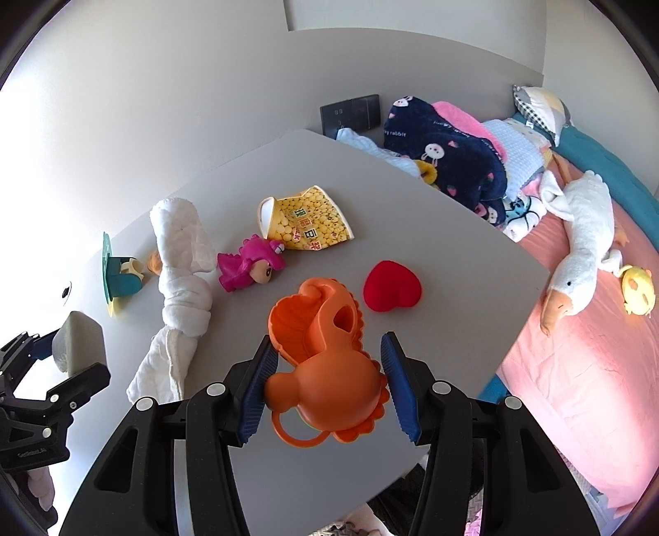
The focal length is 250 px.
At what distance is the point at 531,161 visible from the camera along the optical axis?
0.587 metres

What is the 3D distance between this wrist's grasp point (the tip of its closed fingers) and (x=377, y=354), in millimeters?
71

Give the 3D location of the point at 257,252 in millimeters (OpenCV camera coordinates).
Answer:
(-62, -21, 211)

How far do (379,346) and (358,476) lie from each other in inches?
4.03

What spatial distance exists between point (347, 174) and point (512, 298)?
261 mm

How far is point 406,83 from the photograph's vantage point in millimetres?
503

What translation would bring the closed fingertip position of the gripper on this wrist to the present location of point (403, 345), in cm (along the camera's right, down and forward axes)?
(5.7, 1.7, 5.9)

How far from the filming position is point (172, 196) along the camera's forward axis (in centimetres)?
36.3

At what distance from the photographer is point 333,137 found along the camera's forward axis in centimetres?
50.0

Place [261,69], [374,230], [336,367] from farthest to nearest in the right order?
[261,69] > [374,230] > [336,367]

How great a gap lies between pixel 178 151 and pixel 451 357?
0.468m

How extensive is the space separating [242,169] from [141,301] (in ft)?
0.861

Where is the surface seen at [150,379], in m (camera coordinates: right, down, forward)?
(-0.153, 0.087, 0.162)

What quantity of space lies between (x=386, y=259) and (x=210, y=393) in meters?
0.199

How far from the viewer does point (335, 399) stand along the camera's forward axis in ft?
0.273

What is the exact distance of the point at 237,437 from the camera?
0.198 feet

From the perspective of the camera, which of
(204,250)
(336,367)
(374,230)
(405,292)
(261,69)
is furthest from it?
(261,69)

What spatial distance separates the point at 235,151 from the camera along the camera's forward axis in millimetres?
398

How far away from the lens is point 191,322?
0.182 m

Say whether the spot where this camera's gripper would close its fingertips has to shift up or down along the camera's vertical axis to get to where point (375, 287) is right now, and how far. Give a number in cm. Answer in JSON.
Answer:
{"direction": "up", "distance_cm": 2.8}

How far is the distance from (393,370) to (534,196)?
2.786 ft

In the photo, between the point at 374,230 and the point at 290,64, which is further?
the point at 290,64

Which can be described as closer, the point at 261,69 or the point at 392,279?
the point at 392,279

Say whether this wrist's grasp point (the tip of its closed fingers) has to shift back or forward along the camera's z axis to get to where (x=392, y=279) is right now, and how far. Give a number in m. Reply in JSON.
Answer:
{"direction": "forward", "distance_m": 0.069}

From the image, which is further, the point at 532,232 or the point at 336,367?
the point at 532,232

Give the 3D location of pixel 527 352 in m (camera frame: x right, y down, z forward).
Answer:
(0.587, 0.222, 0.553)

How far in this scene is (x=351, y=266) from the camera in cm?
23.7
